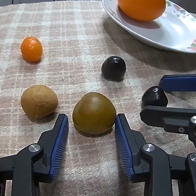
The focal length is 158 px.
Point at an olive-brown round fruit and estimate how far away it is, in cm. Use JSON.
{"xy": [94, 113], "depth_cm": 10.8}
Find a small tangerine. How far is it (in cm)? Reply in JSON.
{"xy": [31, 49], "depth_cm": 15.5}
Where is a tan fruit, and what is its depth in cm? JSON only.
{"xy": [39, 101], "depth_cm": 11.3}
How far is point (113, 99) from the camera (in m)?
0.147
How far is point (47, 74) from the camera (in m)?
0.156
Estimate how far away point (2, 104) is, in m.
0.128
